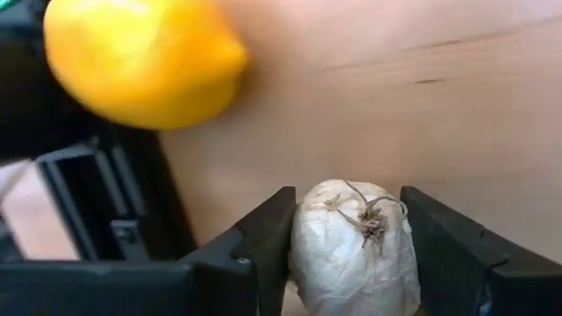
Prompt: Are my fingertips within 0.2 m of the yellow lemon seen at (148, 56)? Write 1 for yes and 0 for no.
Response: 1

